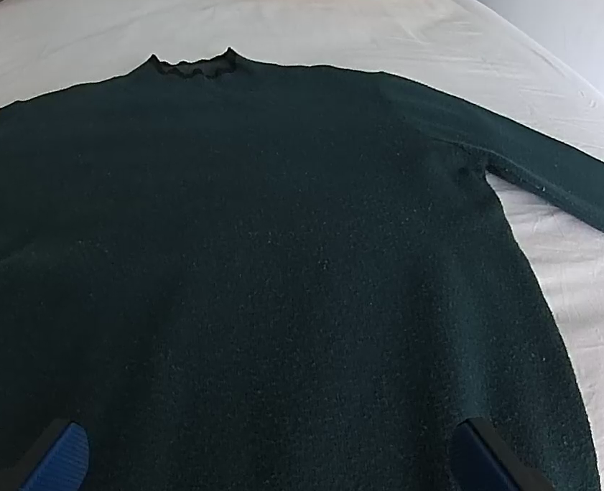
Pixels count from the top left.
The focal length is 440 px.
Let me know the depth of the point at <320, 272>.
0.236 m
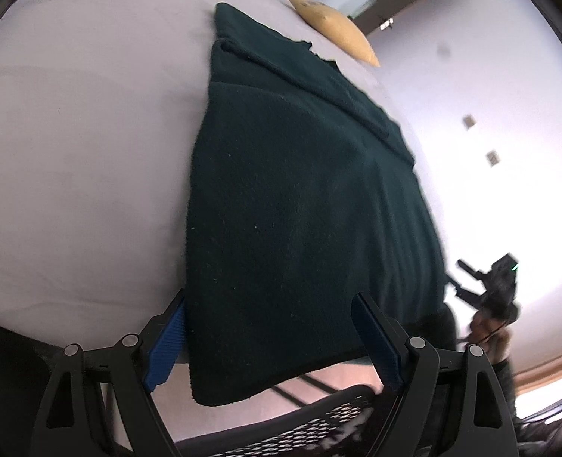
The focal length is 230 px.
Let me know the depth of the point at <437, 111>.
1.452 m
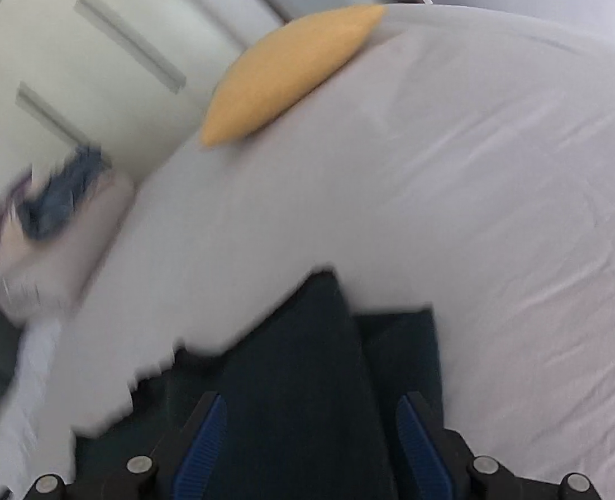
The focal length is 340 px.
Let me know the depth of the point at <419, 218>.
0.212 m
